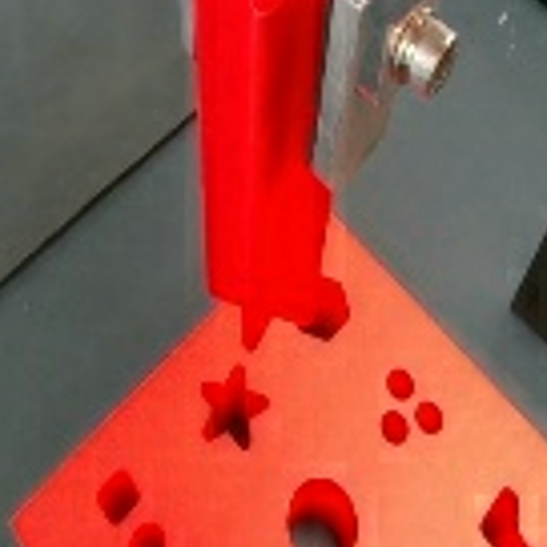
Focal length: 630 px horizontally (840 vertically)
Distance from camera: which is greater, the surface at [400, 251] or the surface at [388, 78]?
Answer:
surface at [400, 251]
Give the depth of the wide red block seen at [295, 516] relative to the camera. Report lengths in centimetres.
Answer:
35.2
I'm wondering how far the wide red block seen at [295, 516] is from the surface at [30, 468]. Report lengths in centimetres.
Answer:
16.3
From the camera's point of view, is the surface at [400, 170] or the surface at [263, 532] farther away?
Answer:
surface at [400, 170]
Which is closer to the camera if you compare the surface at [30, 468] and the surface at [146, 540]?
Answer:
surface at [146, 540]
